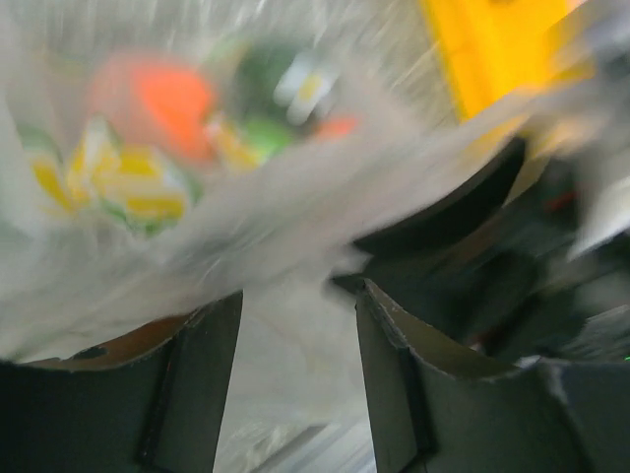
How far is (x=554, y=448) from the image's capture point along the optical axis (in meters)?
0.03

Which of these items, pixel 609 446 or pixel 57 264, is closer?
pixel 609 446

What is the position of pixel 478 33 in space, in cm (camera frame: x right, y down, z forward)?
(17.1, -21.3, 39.4)

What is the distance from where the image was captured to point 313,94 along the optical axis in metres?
0.34

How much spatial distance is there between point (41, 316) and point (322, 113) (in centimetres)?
26.1

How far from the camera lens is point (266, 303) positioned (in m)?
0.32

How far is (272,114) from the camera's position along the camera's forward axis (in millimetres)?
316

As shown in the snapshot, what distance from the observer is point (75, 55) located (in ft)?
0.77

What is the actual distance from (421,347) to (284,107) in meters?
0.28

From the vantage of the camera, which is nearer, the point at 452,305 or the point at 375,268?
the point at 452,305

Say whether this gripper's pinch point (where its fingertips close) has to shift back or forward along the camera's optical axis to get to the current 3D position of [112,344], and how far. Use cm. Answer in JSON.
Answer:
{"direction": "back", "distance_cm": 6.6}

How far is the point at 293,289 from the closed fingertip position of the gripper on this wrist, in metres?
0.19

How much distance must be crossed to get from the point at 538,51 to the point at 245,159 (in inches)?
20.14

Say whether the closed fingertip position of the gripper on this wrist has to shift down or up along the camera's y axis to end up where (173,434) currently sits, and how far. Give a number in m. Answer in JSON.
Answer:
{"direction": "down", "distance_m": 0.024}

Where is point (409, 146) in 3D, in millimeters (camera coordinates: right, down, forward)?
(103, -100, 414)

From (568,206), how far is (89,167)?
25.7cm

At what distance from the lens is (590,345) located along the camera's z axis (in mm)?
152

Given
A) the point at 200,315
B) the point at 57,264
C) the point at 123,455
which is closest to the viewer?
the point at 123,455

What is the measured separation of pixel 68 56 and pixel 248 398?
0.881ft

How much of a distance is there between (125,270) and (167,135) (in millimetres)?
98

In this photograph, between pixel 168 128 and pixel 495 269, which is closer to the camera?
pixel 495 269

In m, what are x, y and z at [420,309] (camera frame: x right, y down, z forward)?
(0.051, 0.033, 0.182)

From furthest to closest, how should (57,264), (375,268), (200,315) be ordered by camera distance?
(57,264) > (375,268) > (200,315)

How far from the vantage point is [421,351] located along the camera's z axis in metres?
0.08

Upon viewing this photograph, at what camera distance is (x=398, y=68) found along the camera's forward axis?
403mm

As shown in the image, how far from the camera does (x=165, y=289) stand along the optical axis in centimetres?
27.5

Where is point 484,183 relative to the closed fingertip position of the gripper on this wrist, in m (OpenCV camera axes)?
(0.086, -0.043, 0.030)
